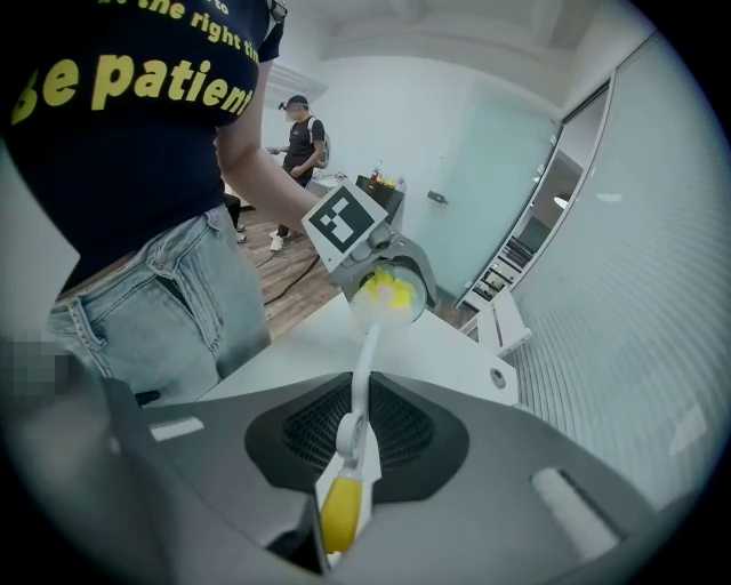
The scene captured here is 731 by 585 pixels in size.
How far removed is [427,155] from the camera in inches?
58.34

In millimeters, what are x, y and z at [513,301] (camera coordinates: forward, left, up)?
(612, -655, -60)

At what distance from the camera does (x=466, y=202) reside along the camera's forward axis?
4.939 ft

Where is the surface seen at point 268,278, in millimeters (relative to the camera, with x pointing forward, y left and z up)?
(1508, 898, 87)

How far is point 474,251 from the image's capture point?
1675 millimetres

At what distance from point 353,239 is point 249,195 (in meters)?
0.20

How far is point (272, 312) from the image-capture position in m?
1.26

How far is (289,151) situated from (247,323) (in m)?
1.93

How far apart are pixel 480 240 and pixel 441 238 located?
1.391ft

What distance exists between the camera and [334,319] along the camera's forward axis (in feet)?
1.28

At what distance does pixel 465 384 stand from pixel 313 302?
1.32 meters

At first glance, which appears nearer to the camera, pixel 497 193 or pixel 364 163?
pixel 497 193

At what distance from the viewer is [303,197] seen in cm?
23.9

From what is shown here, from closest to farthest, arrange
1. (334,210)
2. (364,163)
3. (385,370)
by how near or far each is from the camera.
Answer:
(334,210)
(385,370)
(364,163)

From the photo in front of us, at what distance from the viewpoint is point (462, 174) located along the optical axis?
1.40m

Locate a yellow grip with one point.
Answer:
(339, 518)

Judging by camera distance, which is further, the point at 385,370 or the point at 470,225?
the point at 470,225

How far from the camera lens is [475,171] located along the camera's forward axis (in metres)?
1.32

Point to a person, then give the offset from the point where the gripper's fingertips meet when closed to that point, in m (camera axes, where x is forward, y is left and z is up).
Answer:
[302,131], offset (1.138, 0.577, 1.527)
